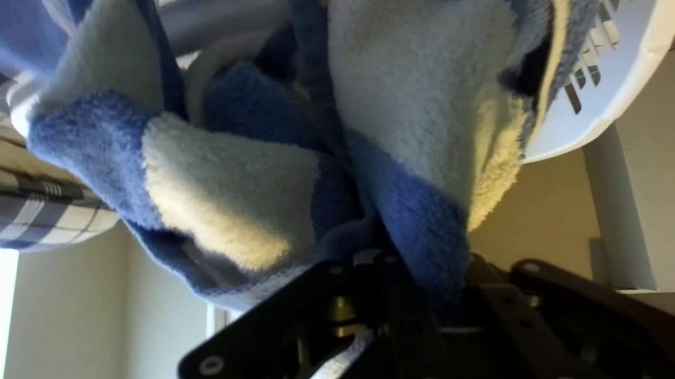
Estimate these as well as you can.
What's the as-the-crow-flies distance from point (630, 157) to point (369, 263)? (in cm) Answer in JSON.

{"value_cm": 149.4}

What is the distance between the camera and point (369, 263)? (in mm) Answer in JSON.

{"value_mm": 131}

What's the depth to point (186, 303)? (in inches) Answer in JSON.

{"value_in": 63.2}

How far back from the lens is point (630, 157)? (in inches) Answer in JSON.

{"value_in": 50.3}

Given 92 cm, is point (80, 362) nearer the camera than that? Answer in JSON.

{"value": false}

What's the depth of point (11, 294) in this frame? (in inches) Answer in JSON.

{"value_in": 52.5}

